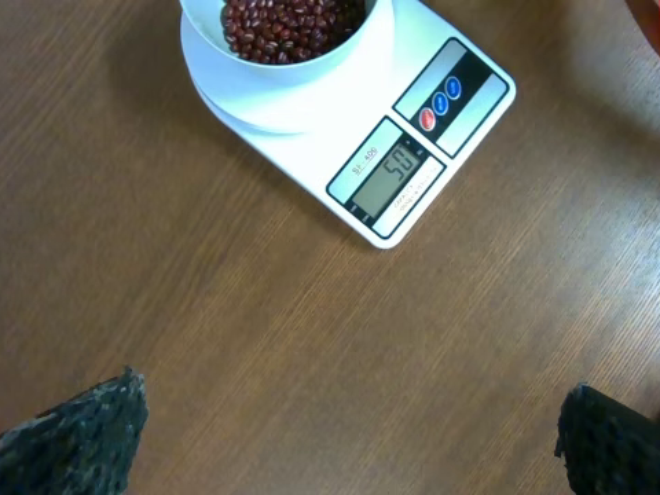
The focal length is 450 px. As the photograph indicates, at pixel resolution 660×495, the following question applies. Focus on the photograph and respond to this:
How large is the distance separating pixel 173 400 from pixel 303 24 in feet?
0.89

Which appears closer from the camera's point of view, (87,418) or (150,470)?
(87,418)

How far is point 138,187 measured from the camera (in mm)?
339

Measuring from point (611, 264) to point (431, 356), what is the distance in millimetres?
145

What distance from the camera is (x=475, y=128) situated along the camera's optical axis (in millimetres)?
306

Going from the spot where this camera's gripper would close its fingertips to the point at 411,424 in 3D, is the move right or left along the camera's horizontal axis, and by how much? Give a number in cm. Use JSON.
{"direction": "right", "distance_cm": 5.2}

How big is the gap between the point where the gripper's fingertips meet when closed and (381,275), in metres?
0.23

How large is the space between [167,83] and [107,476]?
0.32 meters

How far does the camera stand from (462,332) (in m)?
0.31

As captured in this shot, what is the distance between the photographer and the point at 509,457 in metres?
0.30

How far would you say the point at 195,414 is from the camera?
32.1 cm

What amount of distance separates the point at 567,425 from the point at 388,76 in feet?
0.87

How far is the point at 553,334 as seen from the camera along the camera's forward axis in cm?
30.5

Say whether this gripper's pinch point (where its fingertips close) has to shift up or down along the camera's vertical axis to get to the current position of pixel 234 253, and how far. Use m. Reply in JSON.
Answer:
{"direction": "up", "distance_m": 0.029}

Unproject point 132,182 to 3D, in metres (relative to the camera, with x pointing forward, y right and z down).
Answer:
(0.340, -0.146, -0.048)

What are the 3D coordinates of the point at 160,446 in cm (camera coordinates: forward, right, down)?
(32.1, -11.9, 14.0)

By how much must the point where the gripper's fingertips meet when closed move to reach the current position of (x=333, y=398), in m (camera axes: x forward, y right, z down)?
(0.219, -0.003, 0.072)

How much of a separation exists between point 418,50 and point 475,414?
10.13 inches

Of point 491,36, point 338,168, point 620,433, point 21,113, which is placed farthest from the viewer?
point 21,113

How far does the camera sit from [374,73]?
11.79 inches

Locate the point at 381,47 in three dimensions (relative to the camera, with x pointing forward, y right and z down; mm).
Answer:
(297, 35, -134)

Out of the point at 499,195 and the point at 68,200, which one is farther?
the point at 68,200

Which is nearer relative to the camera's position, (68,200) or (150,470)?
(150,470)

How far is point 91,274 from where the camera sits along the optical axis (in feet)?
1.10

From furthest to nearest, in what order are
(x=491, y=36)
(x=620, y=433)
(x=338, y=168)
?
(x=491, y=36) → (x=338, y=168) → (x=620, y=433)

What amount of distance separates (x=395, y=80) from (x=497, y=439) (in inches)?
10.20

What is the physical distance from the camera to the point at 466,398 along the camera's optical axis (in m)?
0.31
